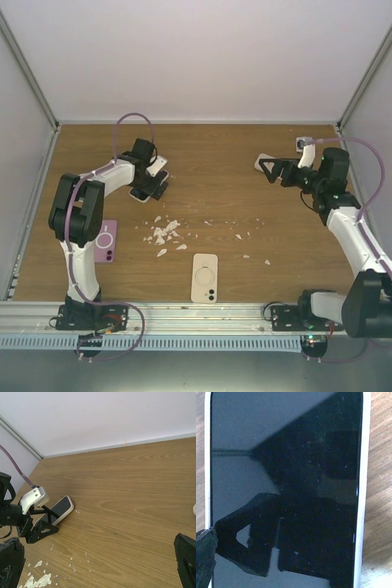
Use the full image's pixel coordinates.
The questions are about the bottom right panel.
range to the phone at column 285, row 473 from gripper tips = 3.4 centimetres
